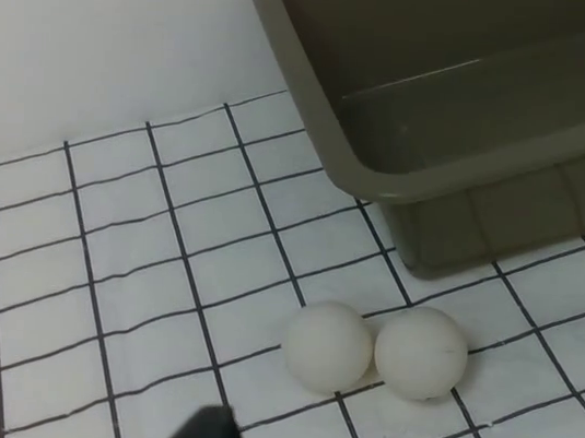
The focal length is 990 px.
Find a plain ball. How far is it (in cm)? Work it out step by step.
Position in the image: (421, 343)
Edges: (380, 375), (462, 334)
Span in pixels = √((462 − 380)² + (375 − 334)²) = 92 px
Real span ≈ 4.0 cm
Distance from the camera = focal length × real span ÷ span in pixels = 990 × 4.0 ÷ 92 = 43.0 cm
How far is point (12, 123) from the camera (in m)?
0.576
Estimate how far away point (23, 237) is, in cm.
53.6
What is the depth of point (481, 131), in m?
0.563
